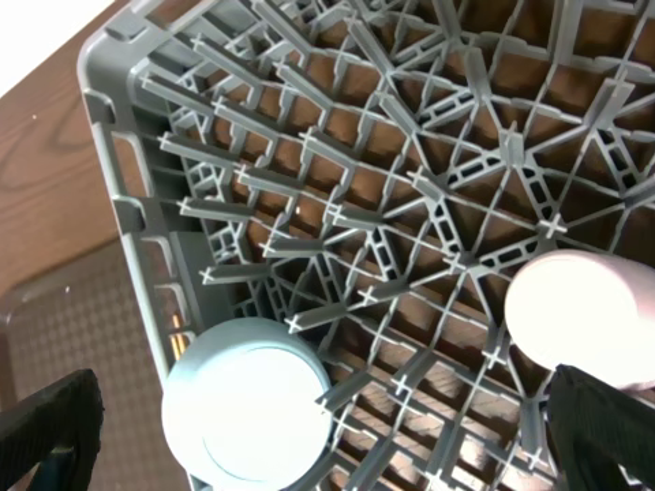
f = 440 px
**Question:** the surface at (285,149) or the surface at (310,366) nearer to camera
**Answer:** the surface at (310,366)

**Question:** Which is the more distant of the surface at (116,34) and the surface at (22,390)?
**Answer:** the surface at (22,390)

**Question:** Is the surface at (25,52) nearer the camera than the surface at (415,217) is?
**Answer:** no

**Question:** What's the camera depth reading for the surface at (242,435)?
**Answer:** about 27.3 cm

